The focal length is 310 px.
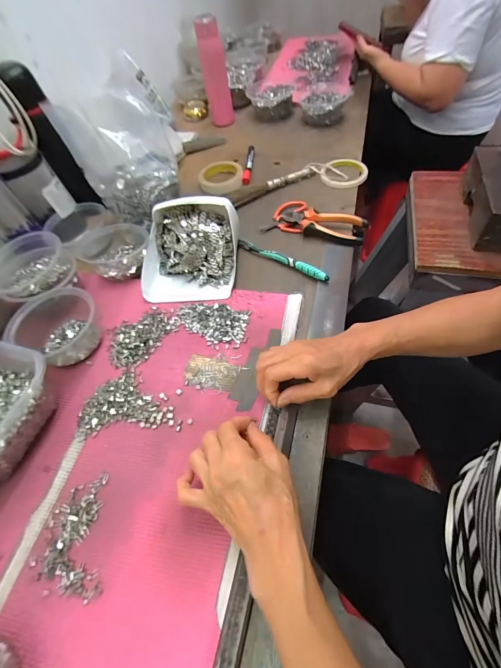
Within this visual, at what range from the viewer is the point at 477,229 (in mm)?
490

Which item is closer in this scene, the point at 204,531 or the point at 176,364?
the point at 204,531

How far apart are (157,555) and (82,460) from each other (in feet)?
0.465

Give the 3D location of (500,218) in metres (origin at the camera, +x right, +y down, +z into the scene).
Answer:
(0.396, -0.184, 0.446)

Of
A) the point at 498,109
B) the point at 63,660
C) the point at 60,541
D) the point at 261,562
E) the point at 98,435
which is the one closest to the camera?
the point at 261,562

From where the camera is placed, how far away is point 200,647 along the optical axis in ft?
0.945

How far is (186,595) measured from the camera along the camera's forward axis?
310 mm

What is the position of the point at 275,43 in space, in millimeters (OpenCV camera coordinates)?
(99, -1124, 1112)

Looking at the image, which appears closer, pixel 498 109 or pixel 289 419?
pixel 289 419

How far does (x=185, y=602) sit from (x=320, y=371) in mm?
249

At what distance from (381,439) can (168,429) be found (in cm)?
81.3

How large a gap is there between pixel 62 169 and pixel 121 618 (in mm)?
676

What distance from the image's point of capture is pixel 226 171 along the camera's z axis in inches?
27.21

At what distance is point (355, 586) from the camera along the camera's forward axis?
46.6 centimetres

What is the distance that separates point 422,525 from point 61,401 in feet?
1.769

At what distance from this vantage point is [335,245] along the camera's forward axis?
0.515 metres

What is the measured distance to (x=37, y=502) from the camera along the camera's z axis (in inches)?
14.80

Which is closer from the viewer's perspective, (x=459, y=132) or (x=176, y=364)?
(x=176, y=364)

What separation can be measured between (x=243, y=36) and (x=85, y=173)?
110.2cm

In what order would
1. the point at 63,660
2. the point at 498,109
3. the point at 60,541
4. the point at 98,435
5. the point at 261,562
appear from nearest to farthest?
the point at 261,562, the point at 63,660, the point at 60,541, the point at 98,435, the point at 498,109

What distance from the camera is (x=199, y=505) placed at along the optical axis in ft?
0.982

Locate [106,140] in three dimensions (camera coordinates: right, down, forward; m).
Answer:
(-0.243, -0.333, 0.524)

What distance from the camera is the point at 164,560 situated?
326 mm
